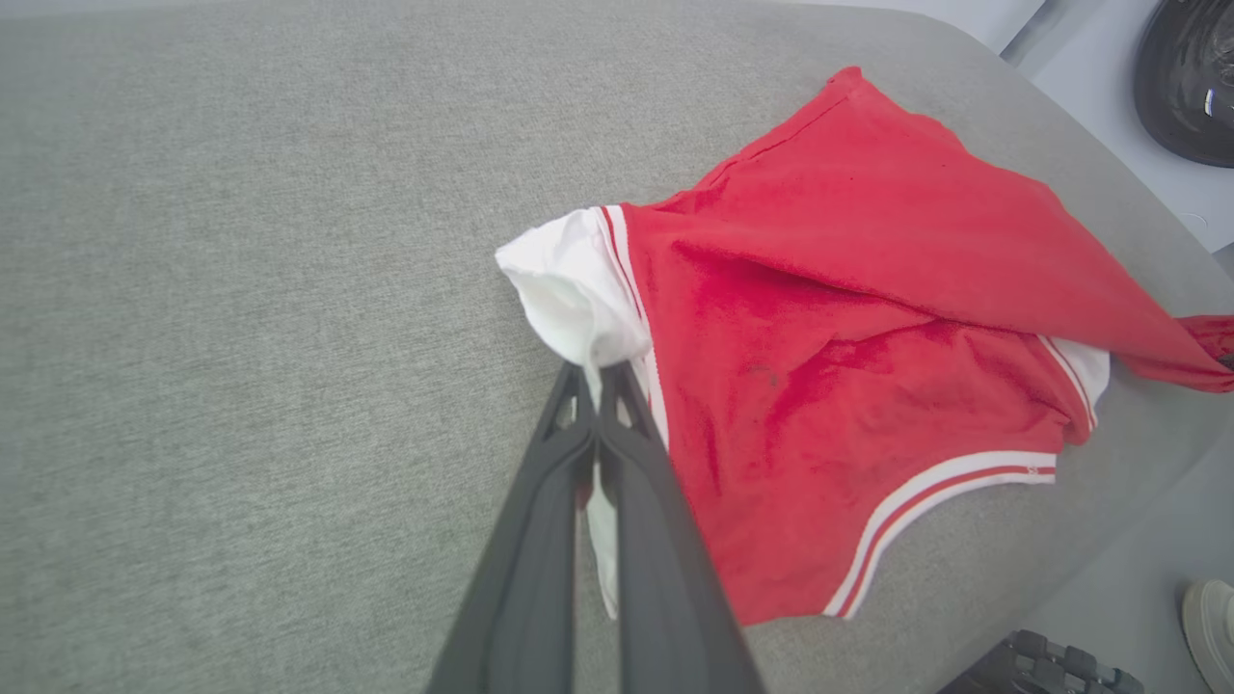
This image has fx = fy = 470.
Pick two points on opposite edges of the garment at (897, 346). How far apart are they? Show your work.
True size ≈ 22.2 cm
Edges: (770, 132), (980, 486)
Size in pixels = √((980 - 770)² + (486 - 132)²) = 412 px
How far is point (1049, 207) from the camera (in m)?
0.288
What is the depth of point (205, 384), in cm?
16.5
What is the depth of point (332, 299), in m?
0.190
